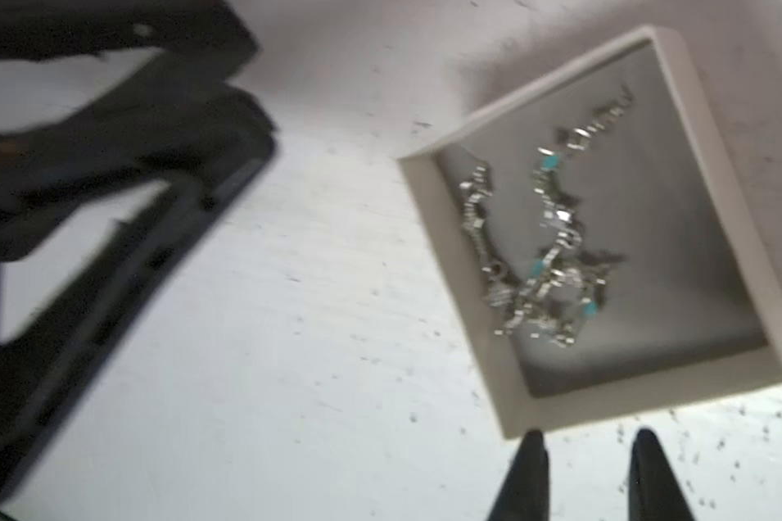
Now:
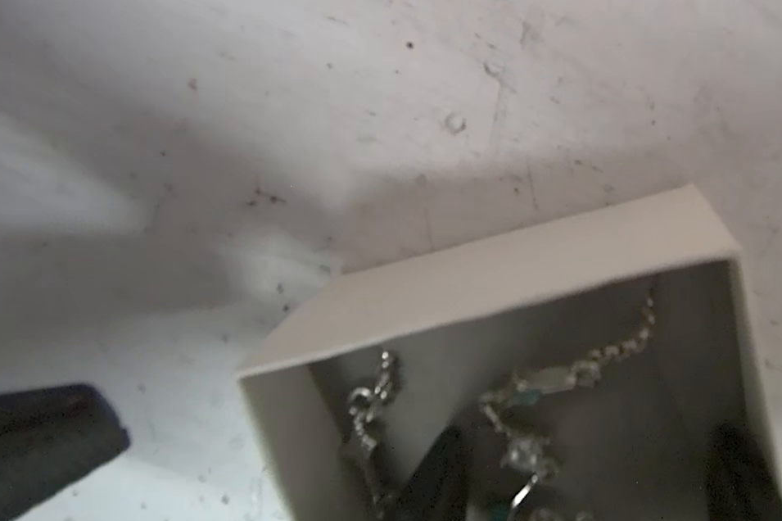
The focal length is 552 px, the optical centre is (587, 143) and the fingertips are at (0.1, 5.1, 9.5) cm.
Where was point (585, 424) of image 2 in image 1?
[602, 200]
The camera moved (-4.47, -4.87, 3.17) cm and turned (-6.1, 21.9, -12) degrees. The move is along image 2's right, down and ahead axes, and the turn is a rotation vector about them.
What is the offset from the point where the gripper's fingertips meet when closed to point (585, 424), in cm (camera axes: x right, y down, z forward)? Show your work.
Same point in image 1: (602, 200)
Lens distortion: small
Corrected for the turn = (602, 200) rotated by (6.1, -21.9, 12) degrees = (377, 121)
Shift in y = 121 - 424 = -303 px
Pixels from centre = 121 - 143 = -22 px
Depth = (focal length * move down - pixels from centre * move ahead) / shift = (552 * (-4.87) - (-22) * 3.17) / (-303) = (-2688.24 - (-69.74)) / (-303) = -2618.5 / (-303) = 8.6 cm
Right of the camera: about 0.0 cm
Down from the camera: about 4.1 cm
From the fingertips = (right, down, depth) - fingertips = (0.0, 4.1, 8.6) - (0.1, 5.1, 9.5) = (-0.1, -1.0, -0.9) cm
Between the fingers? maybe
